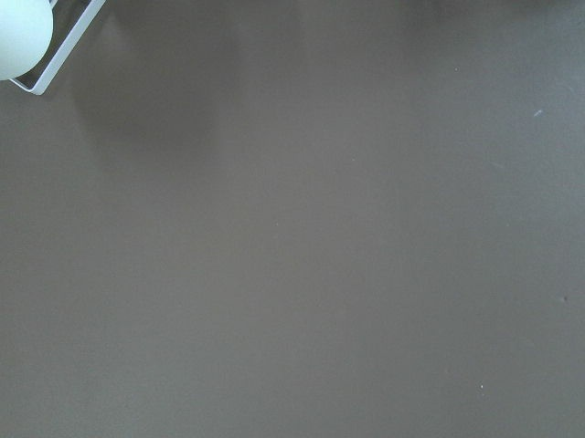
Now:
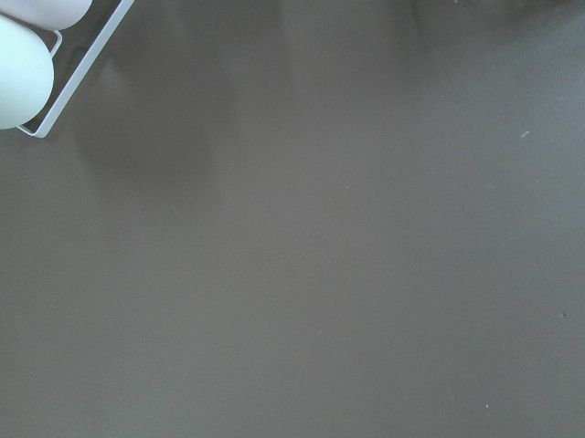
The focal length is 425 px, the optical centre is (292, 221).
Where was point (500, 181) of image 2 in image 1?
[509, 160]
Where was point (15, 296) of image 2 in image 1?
[8, 257]
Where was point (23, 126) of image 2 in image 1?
[18, 80]
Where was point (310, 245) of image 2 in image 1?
[312, 217]
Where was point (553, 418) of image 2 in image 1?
[546, 400]
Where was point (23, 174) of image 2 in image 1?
[18, 132]
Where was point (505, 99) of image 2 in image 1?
[520, 76]
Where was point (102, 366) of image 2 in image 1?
[97, 331]
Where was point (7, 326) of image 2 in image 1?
[0, 287]
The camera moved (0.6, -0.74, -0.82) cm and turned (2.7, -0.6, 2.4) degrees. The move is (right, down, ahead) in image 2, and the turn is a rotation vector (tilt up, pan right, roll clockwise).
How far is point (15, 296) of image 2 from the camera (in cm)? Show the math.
Match in image 1: (8, 257)
Lens distortion: small
Corrected for the turn = (8, 257) rotated by (-2.7, 0.6, -2.4) degrees = (15, 289)
Shift in y = 289 - 296 = -7 px, too small to triangulate
Depth by eye ≈ 37.7 cm
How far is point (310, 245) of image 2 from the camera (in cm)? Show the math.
Match in image 1: (312, 217)
Lens distortion: small
Corrected for the turn = (312, 217) rotated by (-2.7, 0.6, -2.4) degrees = (317, 236)
Shift in y = 236 - 245 = -9 px, too small to triangulate
Depth by eye ≈ 38.1 cm
